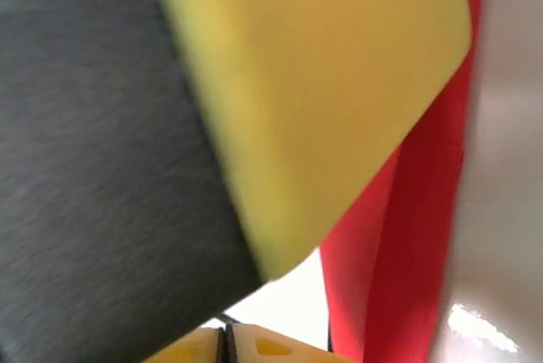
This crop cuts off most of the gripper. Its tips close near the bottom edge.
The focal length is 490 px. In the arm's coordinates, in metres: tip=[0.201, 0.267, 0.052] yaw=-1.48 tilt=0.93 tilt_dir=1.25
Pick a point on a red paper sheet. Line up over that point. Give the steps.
Red paper sheet: pixel (386, 251)
Going straight down, the gripper lands at: (360, 293)
Gap right in the picture: about 0.007 m
Gap up in the picture: about 0.012 m
Picture right, in the arm's axes = (cos(yaw), sin(yaw)) = (cos(-1.48), sin(-1.48)) = (0.091, -0.996)
Picture up, in the arm's axes = (-sin(yaw), cos(yaw)) = (0.996, 0.091)
Move = gap right * picture right + gap up * picture up = 0.007 * (0.091, -0.996) + 0.012 * (0.996, 0.091) = (0.013, -0.006) m
Goal = tip + move = (0.201, 0.267) + (0.013, -0.006) = (0.214, 0.261) m
Distance to move = sqrt(0.013^2 + (-0.006)^2) = 0.014 m
Lined up to begin with (within 0.02 m)? 0.014 < 0.02, so yes
